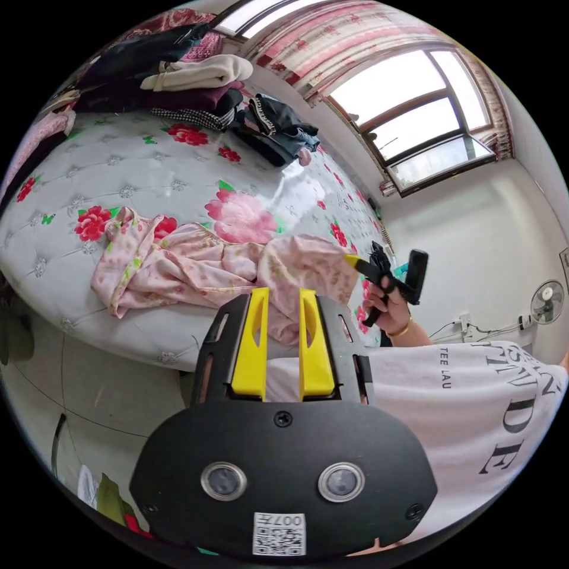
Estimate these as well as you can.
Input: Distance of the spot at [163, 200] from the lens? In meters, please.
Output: The spot at [163, 200] sits about 0.269 m away.
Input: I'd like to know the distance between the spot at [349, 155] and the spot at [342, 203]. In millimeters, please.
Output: Looks like 1042 mm.
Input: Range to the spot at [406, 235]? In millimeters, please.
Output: Close to 1643 mm.
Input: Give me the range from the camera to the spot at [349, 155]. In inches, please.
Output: Roughly 56.9 in.
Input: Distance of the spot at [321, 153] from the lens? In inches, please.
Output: Somewhere near 45.9 in.
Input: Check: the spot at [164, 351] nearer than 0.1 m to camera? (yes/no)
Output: no
